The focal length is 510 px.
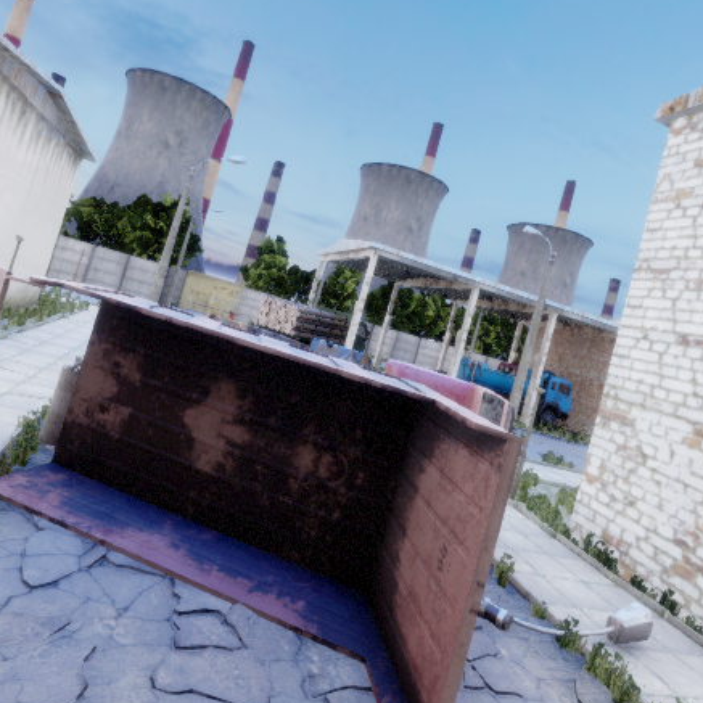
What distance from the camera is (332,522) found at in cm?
785

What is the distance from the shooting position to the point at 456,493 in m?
5.84

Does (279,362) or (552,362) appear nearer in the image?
(279,362)

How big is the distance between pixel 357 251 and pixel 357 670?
28.2m

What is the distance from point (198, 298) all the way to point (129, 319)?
1799 inches

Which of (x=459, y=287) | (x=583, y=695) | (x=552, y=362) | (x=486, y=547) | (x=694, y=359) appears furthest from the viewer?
(x=552, y=362)

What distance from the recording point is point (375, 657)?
643cm

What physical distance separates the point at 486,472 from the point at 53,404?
8.17m

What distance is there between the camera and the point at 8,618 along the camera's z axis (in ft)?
17.6

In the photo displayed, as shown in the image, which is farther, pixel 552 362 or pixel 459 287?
pixel 552 362

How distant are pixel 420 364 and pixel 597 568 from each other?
4892cm

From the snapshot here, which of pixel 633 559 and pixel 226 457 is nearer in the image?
pixel 226 457

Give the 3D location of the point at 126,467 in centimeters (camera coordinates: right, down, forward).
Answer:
(-362, 180, 854)

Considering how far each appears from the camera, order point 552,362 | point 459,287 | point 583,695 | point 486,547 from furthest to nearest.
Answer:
1. point 552,362
2. point 459,287
3. point 583,695
4. point 486,547

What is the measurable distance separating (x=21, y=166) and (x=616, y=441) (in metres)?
21.3

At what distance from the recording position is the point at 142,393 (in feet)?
27.8

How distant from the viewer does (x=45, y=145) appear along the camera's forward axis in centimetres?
1986

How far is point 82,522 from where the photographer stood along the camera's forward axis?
289 inches

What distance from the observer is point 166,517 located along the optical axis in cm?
818

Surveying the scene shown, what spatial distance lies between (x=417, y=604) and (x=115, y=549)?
391 cm

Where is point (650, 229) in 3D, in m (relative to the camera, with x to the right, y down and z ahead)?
(7.59, -3.15, 12.83)

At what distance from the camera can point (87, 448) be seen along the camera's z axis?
8.68 meters

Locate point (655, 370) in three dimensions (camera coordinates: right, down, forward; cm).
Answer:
(696, 37, 1201)
